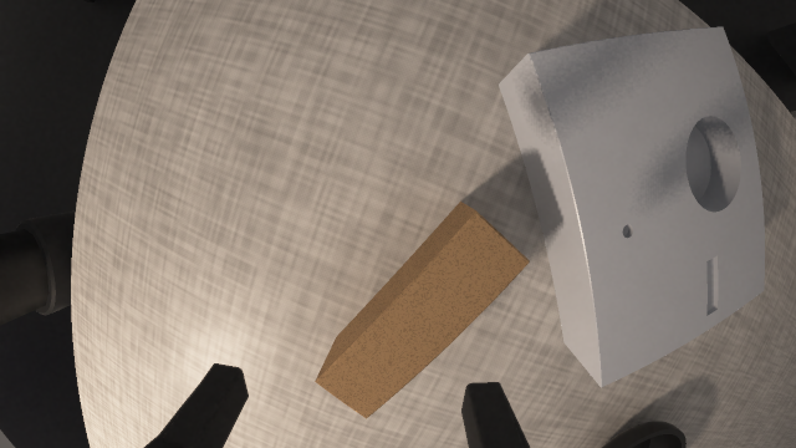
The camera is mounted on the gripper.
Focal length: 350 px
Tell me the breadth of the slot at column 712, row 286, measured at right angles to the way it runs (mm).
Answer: 9 mm.
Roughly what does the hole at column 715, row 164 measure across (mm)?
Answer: 48 mm.
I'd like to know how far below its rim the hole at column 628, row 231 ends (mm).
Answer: 4 mm.
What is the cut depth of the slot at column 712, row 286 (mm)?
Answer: 4 mm.
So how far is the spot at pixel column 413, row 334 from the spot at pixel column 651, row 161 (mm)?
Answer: 129 mm.
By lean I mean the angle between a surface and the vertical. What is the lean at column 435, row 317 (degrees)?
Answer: 90 degrees.
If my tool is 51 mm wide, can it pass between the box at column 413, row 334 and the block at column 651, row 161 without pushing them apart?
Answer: No.
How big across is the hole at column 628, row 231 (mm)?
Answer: 6 mm.
